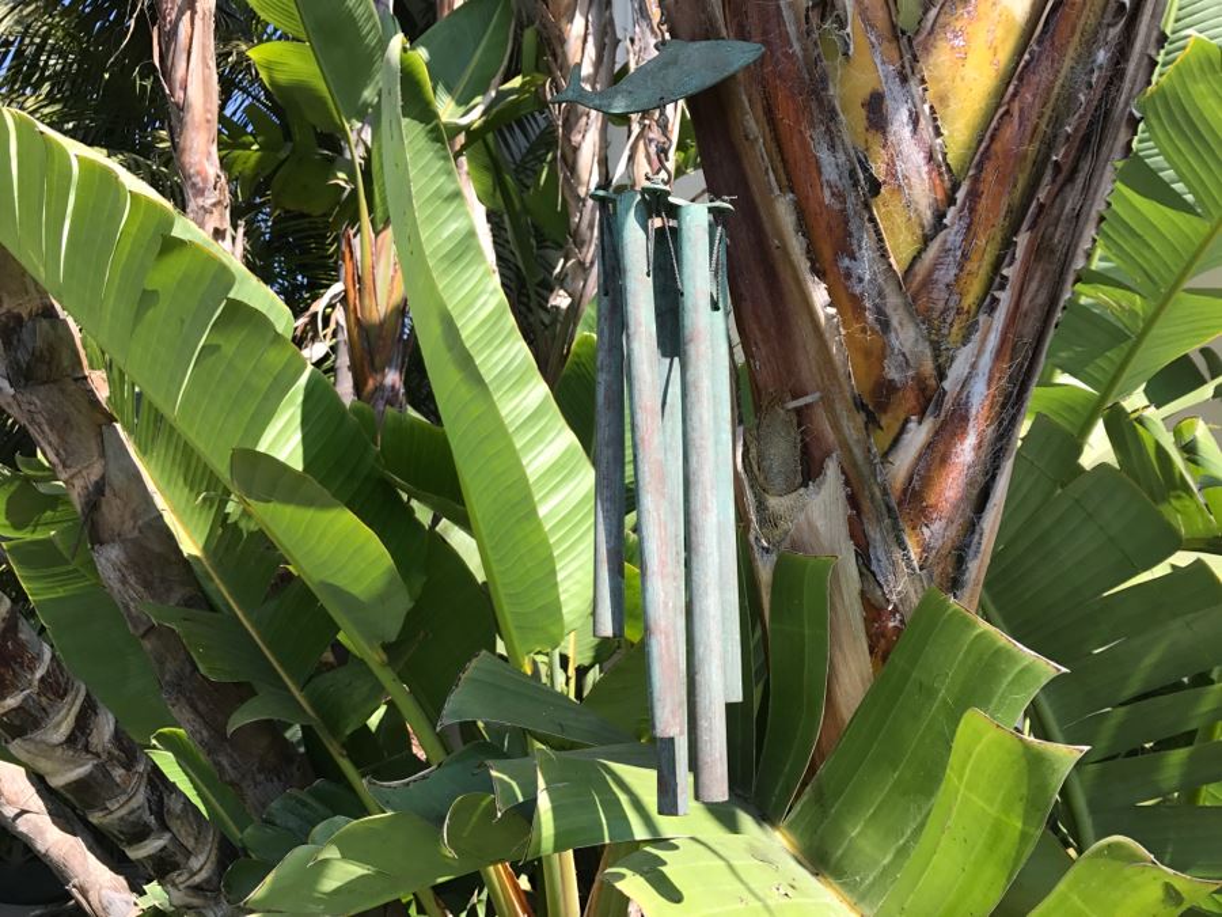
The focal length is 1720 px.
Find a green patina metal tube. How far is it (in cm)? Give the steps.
Pixel: (702, 506)
Edges: (694, 204), (710, 799)
Apparent size = sqrt((710 - 694)**2 + (799 - 204)**2) = 595 px
Actual size ~ 42.7 cm
Depth = focal length * actual size / apparent size = 1720 * 42.7 / 595 = 123.4 cm
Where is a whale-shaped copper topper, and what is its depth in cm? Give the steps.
Pixel: (665, 78)
Edges: (554, 102), (761, 48)
Apparent size = sqrt((761 - 554)**2 + (102 - 48)**2) = 214 px
Actual size ~ 16.6 cm
Depth = focal length * actual size / apparent size = 1720 * 16.6 / 214 = 133.4 cm
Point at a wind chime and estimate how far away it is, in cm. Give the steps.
Pixel: (668, 432)
Edges: (663, 46), (684, 807)
Apparent size = sqrt((684 - 663)**2 + (807 - 46)**2) = 761 px
Actual size ~ 55.2 cm
Depth = focal length * actual size / apparent size = 1720 * 55.2 / 761 = 124.8 cm
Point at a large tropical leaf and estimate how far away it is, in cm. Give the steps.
Pixel: (488, 385)
Edges: (390, 48), (564, 635)
Apparent size = sqrt((564 - 390)**2 + (635 - 48)**2) = 612 px
Actual size ~ 63.0 cm
Depth = focal length * actual size / apparent size = 1720 * 63.0 / 612 = 177.1 cm
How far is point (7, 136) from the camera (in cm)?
163.6
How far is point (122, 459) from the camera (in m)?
1.881
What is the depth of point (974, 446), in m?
1.449
